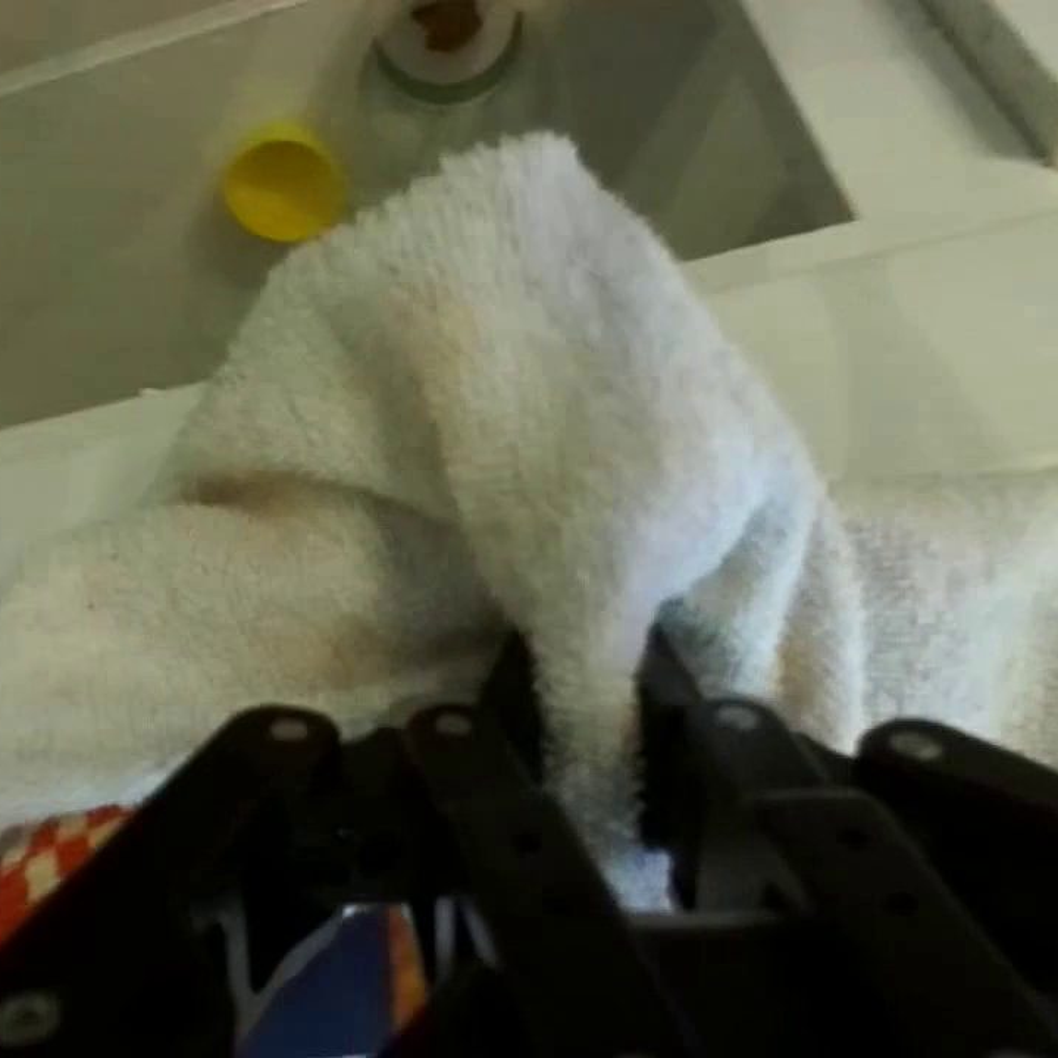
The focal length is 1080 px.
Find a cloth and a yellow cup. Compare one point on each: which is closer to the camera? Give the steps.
Cloth: at (491, 453), depth ~ 14.5 cm
Yellow cup: at (282, 181), depth ~ 54.0 cm
Comparison: 14.5 < 54.0
Closer to the camera: cloth
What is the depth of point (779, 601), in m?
0.149
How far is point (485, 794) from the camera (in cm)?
10.8
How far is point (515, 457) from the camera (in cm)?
14.4
